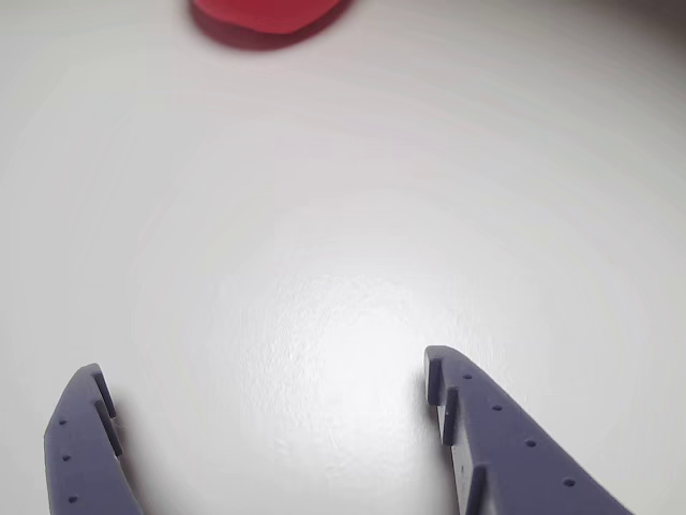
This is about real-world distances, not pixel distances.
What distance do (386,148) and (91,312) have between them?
0.091 metres

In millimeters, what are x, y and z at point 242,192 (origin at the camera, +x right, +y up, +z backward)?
(-38, 16, -150)

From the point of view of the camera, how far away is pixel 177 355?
0.436 feet

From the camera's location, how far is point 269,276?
0.141m

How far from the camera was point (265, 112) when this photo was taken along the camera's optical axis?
16.1 cm

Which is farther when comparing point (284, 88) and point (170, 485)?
point (284, 88)

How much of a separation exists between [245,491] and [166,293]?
0.174 ft

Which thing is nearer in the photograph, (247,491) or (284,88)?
(247,491)

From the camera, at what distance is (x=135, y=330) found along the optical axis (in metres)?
0.135

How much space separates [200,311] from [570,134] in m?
0.113

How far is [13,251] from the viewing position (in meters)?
0.143

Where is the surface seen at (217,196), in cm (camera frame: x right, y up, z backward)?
(-4.5, 1.5, -15.0)

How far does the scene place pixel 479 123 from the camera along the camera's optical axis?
161mm

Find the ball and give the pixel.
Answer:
(269,12)

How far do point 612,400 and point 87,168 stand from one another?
159 millimetres

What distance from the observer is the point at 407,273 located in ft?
0.467

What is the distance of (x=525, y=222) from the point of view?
14.9 centimetres
